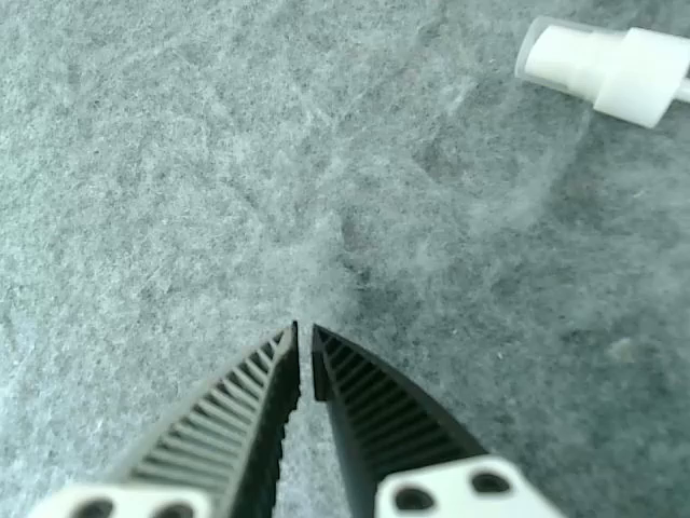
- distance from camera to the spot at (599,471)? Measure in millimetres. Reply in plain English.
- Seen from the camera, the spot at (599,471) lies at a depth of 126 mm.
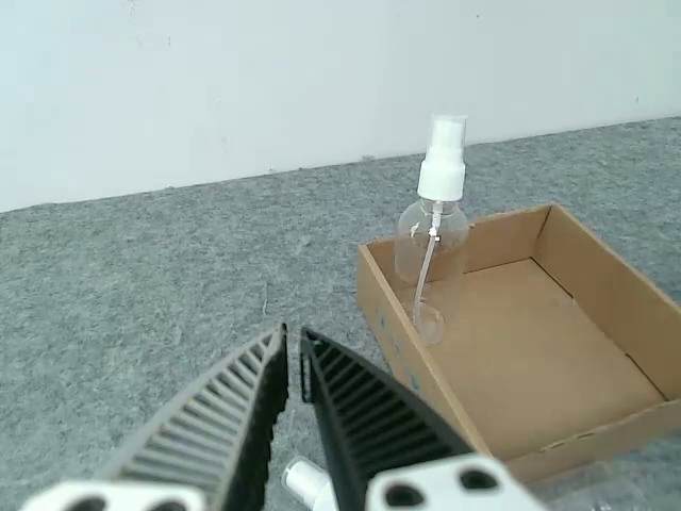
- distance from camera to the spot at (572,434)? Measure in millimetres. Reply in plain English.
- Seen from the camera, the spot at (572,434) lies at a depth of 378 mm.
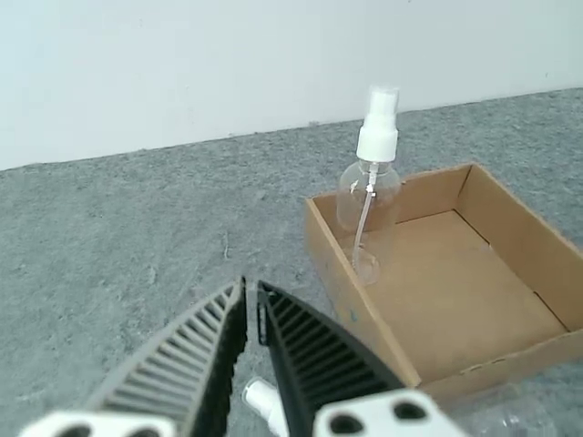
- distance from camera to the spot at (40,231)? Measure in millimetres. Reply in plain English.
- Seen from the camera, the spot at (40,231) lies at a depth of 424 mm.
